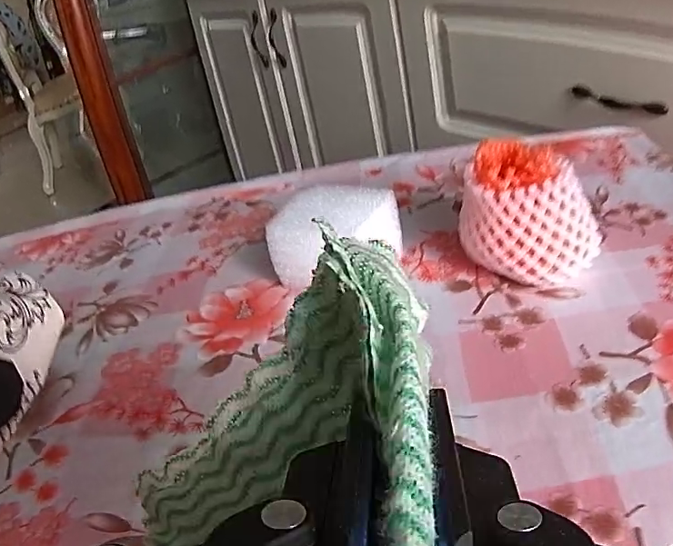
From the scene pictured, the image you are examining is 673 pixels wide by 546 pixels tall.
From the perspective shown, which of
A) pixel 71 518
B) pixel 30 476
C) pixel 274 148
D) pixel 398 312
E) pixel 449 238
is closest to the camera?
pixel 398 312

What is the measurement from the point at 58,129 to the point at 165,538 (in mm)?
2897

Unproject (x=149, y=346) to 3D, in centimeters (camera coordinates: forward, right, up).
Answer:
(36.8, -12.8, -5.0)

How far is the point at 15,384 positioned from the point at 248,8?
116.0 cm

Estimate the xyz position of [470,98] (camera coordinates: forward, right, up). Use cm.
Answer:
(79.6, 19.7, 26.2)

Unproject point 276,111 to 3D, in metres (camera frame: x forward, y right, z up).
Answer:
(1.250, -0.141, 0.370)

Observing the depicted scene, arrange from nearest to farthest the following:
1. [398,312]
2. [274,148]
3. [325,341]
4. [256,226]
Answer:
[398,312], [325,341], [256,226], [274,148]

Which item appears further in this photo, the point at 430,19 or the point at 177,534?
the point at 430,19

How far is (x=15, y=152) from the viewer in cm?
377.9

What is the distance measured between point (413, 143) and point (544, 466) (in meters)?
0.78

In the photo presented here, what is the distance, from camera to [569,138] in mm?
505

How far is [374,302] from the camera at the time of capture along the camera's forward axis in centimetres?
12.0

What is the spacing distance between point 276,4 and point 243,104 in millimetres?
359

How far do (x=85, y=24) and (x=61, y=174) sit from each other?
1.60 meters

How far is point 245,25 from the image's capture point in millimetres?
1165

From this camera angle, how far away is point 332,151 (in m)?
1.17

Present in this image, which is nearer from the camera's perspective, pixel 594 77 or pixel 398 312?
pixel 398 312

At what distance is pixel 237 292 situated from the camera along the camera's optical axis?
400 mm

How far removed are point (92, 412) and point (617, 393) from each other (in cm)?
30.7

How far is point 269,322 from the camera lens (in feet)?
1.20

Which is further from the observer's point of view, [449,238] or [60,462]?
[449,238]

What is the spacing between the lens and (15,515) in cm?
26.4

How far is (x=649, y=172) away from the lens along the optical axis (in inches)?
16.89
